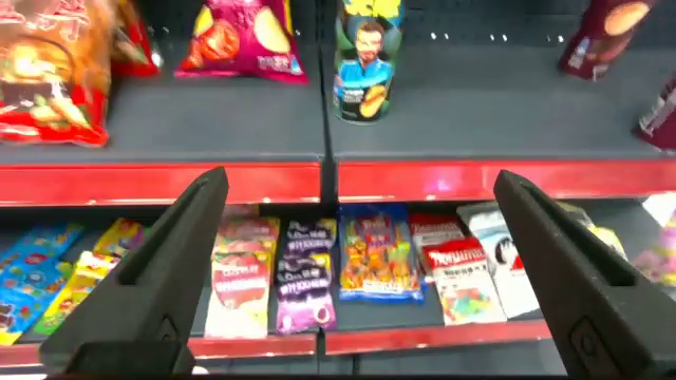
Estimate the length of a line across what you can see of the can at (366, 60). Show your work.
Actual size ≈ 6.1 cm
Edge pixels: (334, 59), (394, 61)
Size in the image = √((394 - 334)² + (61 - 59)²) = 60 px
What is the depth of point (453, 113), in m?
0.406
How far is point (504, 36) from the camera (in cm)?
57.1
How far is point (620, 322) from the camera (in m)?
0.071
